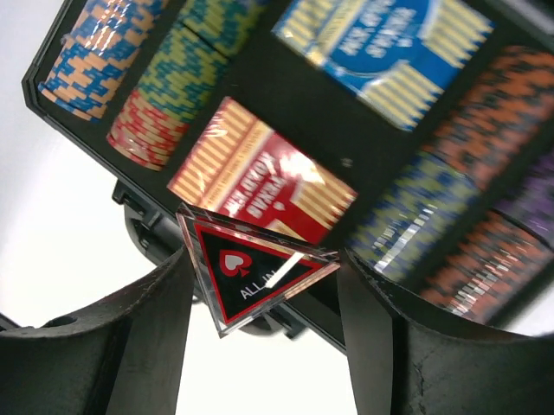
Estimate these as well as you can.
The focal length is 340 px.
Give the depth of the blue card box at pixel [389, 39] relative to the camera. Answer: 17.0 centimeters
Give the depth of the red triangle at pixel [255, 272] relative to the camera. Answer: 14.3 centimeters
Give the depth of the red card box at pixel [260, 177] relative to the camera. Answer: 19.3 centimeters
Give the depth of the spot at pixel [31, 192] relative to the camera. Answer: 28.5 centimeters
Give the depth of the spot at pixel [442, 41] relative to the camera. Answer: 16.9 centimeters
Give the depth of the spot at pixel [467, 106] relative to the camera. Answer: 17.4 centimeters
